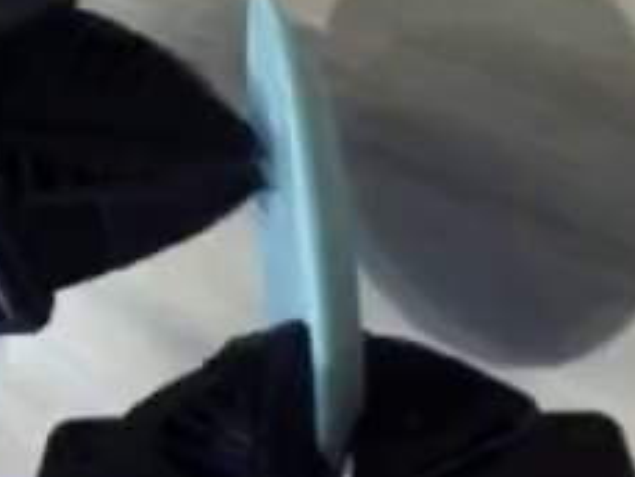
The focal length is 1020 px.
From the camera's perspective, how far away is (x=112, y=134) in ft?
0.733

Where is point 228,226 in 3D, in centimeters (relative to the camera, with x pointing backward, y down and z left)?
(-31.9, -0.4, 2.8)

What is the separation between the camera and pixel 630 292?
231 mm

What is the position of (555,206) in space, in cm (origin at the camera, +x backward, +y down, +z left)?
(-23.4, -0.7, -5.5)

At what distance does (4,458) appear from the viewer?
53.7 cm

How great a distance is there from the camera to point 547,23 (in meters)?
0.215

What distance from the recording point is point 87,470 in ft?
0.471

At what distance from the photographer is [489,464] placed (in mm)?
142

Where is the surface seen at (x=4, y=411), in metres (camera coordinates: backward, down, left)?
(-0.509, 0.087, 0.157)

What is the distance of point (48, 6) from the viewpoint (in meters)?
0.243

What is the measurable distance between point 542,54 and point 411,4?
3.5cm

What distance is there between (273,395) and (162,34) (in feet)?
0.559

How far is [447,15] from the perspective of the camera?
0.231 metres

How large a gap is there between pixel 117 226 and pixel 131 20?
0.364 ft

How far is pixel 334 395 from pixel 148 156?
3.25 inches

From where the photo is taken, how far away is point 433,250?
0.266 m
